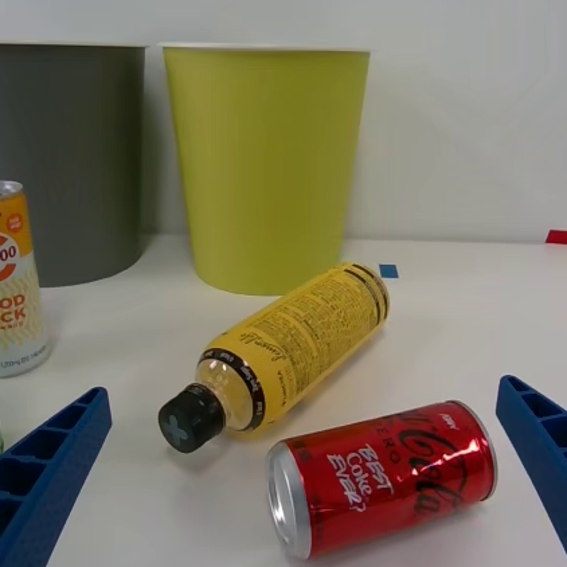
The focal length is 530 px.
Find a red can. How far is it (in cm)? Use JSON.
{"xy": [383, 477], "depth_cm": 24.0}
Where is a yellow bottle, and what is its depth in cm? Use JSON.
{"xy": [290, 347], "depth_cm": 32.3}
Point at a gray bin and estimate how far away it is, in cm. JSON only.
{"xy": [58, 163], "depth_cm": 47.7}
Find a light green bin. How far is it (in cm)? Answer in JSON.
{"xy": [266, 168], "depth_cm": 46.4}
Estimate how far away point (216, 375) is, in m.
0.305
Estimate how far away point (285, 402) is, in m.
0.313
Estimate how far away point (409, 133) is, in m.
0.624
